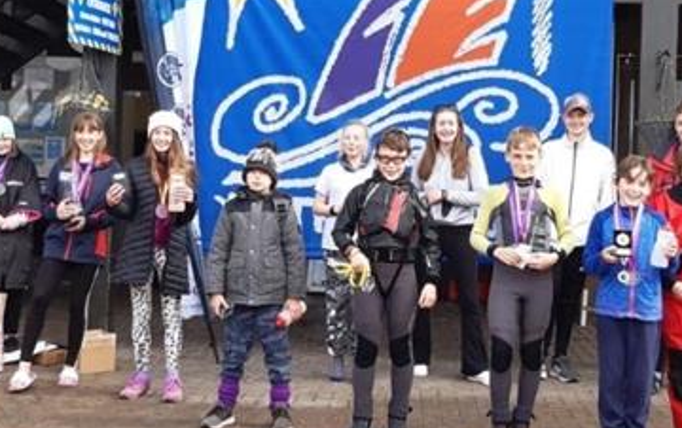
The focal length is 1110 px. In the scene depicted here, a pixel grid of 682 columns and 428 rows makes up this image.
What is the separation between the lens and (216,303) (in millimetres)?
6144

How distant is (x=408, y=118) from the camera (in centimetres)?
812

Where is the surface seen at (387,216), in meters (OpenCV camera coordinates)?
(0.25, 0.01, 6.00)

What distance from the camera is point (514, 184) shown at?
5929 millimetres

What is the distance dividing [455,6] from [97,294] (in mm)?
3388

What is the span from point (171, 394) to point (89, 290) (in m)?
1.03

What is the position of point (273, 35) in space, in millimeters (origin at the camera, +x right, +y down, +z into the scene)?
(-500, -1332, 8165)

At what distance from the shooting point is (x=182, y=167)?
669cm

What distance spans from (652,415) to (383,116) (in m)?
2.84

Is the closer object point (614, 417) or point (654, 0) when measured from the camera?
point (614, 417)

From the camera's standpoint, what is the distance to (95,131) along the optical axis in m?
7.02

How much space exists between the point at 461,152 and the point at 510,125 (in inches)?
38.9

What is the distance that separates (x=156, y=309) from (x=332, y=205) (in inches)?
166

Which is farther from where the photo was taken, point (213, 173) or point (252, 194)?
point (213, 173)

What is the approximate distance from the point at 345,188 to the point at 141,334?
5.16 feet

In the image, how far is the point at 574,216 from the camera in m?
6.94

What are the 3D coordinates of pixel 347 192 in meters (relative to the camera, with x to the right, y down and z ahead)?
(0.04, -0.14, 6.79)

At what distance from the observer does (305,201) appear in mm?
8069

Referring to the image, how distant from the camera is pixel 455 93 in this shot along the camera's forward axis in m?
8.08

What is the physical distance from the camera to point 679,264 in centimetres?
563
